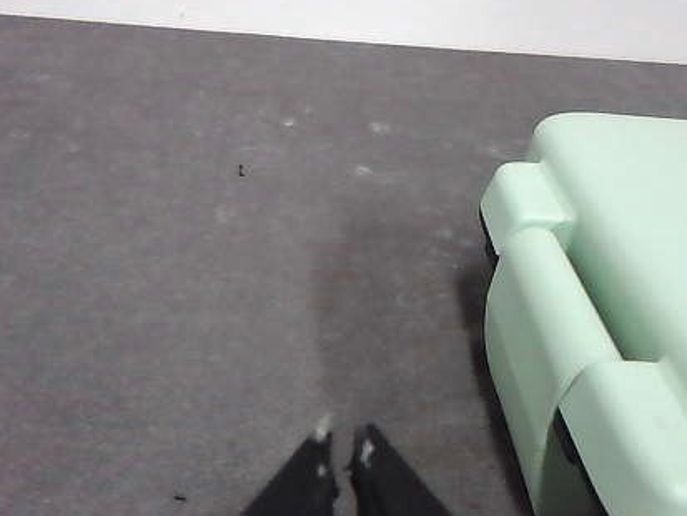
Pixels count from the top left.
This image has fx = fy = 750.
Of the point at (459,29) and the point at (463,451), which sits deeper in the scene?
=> the point at (459,29)
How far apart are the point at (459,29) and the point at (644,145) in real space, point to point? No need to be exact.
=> about 41 centimetres
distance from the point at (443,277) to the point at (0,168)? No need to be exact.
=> about 26 centimetres
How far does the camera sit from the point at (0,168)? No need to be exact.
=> about 43 centimetres
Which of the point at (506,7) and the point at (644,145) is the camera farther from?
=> the point at (506,7)
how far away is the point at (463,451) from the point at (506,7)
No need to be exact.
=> about 51 centimetres
